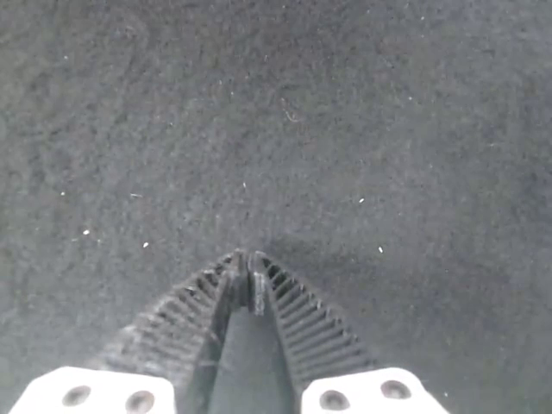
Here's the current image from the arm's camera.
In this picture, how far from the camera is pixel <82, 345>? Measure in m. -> Around 0.142 m.
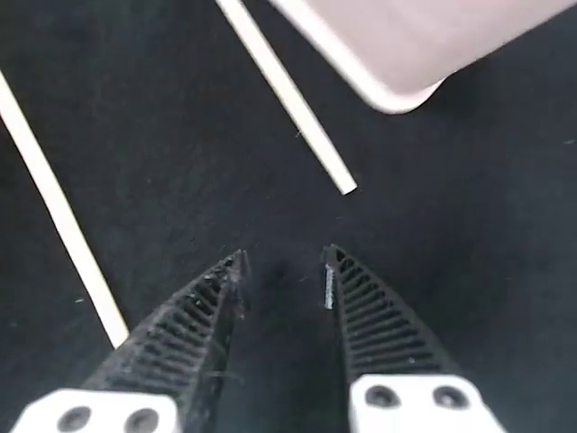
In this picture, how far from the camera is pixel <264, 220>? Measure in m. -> Around 0.153 m.
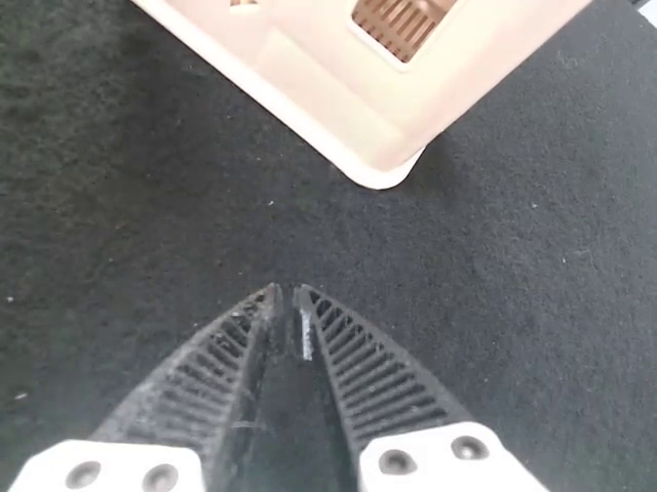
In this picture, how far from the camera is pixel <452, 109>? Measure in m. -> Around 0.151 m.
